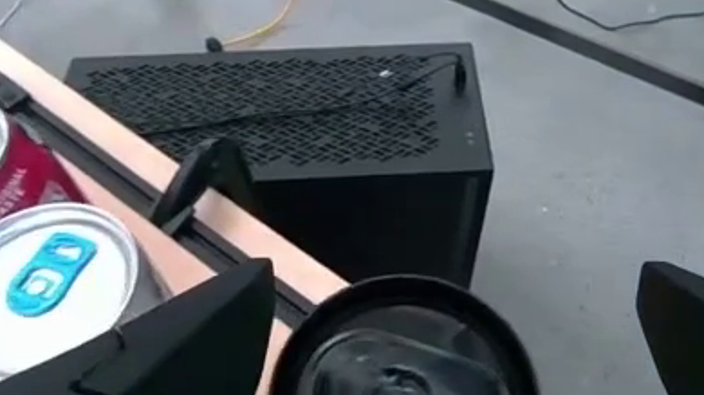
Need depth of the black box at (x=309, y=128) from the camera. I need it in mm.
about 786 mm
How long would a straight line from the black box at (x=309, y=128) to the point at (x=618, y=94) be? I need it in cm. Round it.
about 112 cm
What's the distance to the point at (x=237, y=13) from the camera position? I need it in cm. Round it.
about 184 cm
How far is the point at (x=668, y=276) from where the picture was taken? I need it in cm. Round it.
about 9 cm
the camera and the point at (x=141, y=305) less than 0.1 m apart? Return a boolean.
false
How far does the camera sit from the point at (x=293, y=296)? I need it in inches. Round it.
about 13 in
